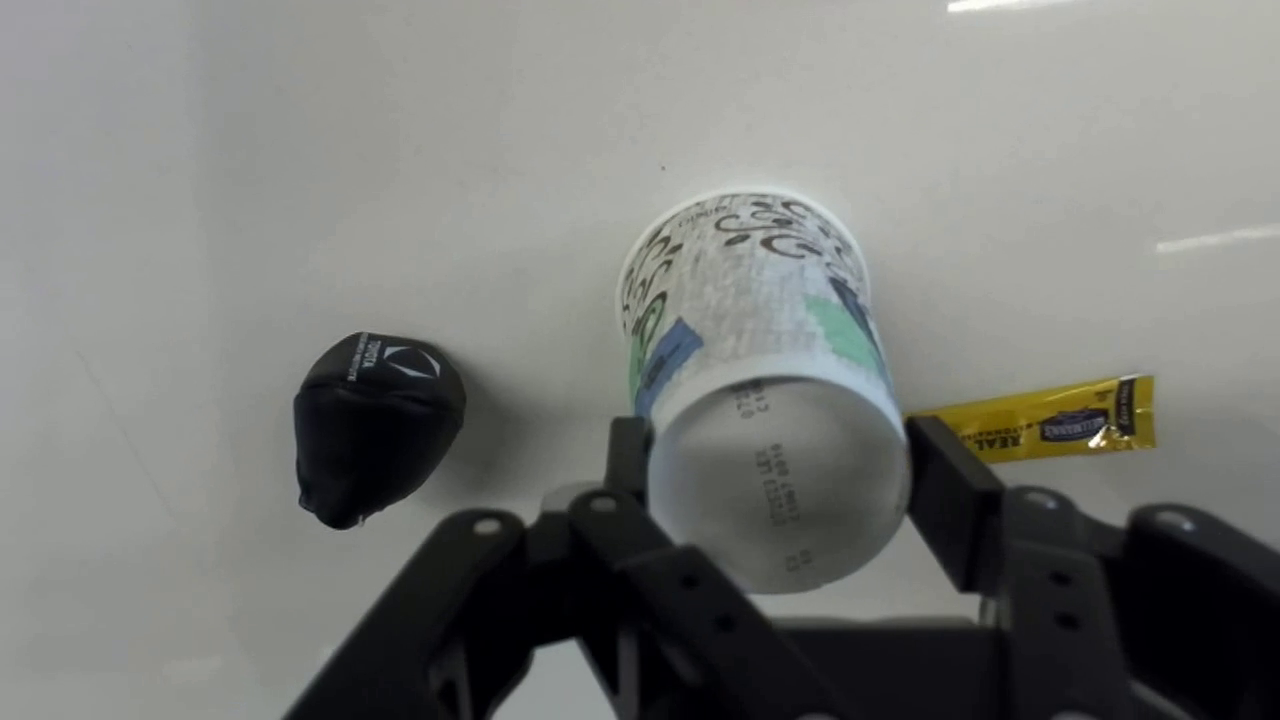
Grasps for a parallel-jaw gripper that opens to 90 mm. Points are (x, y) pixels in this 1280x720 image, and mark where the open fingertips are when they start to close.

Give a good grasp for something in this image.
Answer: [[285, 354], [470, 469]]

